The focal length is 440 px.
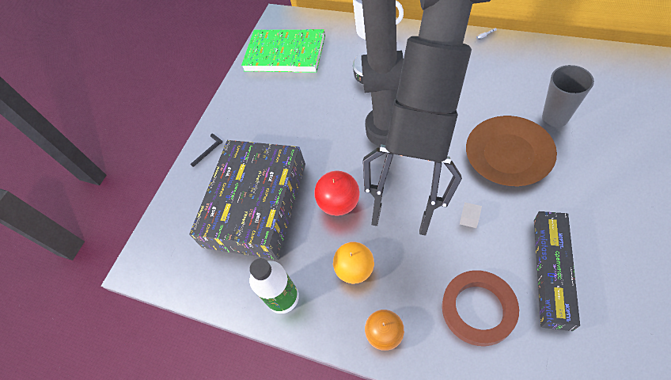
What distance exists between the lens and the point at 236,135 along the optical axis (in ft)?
3.212

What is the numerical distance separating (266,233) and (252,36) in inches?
22.57

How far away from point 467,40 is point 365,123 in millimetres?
345

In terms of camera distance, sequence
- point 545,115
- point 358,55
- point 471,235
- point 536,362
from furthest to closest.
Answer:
1. point 358,55
2. point 545,115
3. point 471,235
4. point 536,362

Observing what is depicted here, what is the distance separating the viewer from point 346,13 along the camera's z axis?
1.135 meters

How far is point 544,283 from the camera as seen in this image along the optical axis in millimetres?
693

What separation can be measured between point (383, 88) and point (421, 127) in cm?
27.9

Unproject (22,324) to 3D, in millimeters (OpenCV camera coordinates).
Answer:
(-1215, 524, 1725)

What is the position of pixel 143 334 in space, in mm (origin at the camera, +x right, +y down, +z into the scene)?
(-708, 533, 1639)

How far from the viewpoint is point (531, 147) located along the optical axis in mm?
857

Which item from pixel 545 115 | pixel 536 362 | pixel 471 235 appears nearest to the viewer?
pixel 536 362

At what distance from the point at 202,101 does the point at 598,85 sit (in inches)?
70.04

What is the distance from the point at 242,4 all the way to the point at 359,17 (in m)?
1.770

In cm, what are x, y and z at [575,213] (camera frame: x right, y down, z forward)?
(42.3, 4.1, 78.2)

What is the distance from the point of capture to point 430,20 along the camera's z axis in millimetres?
475

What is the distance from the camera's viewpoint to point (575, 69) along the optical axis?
81.6 centimetres

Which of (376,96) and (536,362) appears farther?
(376,96)

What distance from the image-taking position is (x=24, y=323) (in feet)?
5.667

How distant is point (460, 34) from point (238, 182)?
0.504 metres

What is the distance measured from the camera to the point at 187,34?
2488mm

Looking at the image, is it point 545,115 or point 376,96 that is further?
point 545,115

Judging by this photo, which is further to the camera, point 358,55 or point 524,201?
point 358,55

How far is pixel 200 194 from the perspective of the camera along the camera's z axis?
91.3 cm
